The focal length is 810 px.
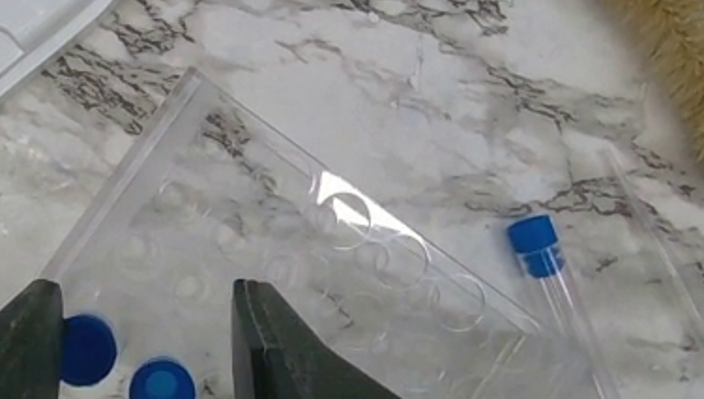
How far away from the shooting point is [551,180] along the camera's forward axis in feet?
0.882

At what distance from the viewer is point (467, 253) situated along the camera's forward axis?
0.854 ft

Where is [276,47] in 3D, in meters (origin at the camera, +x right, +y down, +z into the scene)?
(-0.024, -0.046, 0.247)

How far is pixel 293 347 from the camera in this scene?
10.9 cm

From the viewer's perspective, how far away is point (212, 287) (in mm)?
238

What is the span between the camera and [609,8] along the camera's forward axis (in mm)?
277

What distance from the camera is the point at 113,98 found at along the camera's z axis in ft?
0.764

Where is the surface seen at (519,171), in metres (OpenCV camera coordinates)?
(0.050, -0.009, 0.266)

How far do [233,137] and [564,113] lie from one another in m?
0.105

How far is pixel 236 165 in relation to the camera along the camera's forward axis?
0.793ft

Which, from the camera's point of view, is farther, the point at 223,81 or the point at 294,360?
the point at 223,81

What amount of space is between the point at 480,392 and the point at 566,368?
0.029m

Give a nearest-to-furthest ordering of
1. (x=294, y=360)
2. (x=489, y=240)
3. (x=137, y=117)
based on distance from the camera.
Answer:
(x=294, y=360)
(x=137, y=117)
(x=489, y=240)

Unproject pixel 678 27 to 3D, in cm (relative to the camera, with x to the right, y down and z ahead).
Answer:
(9.5, -5.2, 26.5)

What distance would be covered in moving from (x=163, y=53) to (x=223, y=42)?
1.8 cm

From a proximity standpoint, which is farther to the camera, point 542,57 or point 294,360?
point 542,57

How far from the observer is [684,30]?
0.265 metres

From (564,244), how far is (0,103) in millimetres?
177

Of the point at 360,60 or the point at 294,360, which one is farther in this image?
the point at 360,60

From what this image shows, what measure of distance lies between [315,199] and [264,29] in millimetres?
54

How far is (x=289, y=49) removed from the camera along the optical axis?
24.8cm

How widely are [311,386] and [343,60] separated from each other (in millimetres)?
170

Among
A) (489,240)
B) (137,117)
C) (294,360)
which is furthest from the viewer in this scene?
(489,240)
